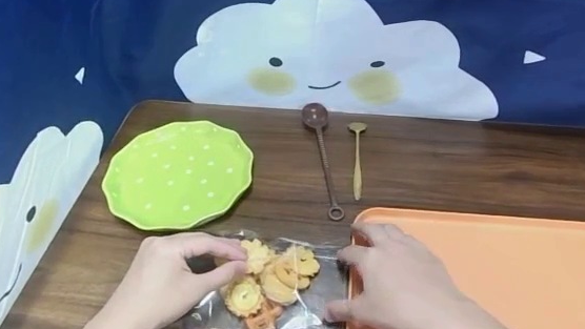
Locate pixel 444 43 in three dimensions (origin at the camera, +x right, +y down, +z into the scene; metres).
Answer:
(0.189, -0.167, 0.606)

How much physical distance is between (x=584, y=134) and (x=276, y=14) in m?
0.474

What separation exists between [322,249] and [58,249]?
336 mm

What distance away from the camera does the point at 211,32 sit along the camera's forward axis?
0.664 meters

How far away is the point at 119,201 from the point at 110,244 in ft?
0.198

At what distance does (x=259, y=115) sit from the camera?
0.783 m

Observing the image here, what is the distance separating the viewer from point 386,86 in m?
0.689

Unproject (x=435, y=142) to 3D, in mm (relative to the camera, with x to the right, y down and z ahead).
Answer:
(202, -35, 710)

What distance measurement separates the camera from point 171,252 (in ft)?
1.644

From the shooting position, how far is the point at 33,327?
59.2cm

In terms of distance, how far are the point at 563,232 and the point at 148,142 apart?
54.8 centimetres

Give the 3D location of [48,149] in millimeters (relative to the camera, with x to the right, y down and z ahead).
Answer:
(-269, -19, 557)

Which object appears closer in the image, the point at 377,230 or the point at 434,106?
the point at 377,230

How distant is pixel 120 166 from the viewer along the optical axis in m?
0.709

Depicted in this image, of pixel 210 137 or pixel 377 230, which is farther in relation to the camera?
pixel 210 137

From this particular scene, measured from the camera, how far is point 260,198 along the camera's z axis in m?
0.660

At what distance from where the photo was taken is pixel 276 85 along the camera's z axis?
723 mm

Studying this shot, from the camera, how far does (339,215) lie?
25.12 inches

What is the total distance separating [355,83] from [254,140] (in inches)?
6.75

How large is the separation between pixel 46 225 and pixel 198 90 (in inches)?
11.72
